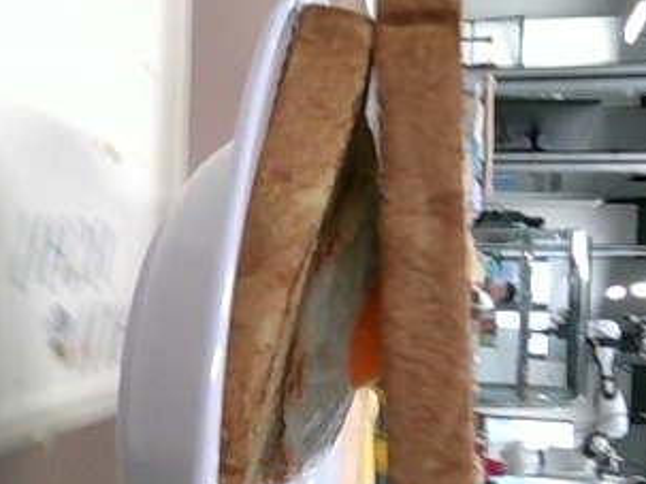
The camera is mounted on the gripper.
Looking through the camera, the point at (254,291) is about 169 millimeters away.
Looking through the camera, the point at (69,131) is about 346 millimeters away.
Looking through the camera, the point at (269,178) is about 177 millimeters away.
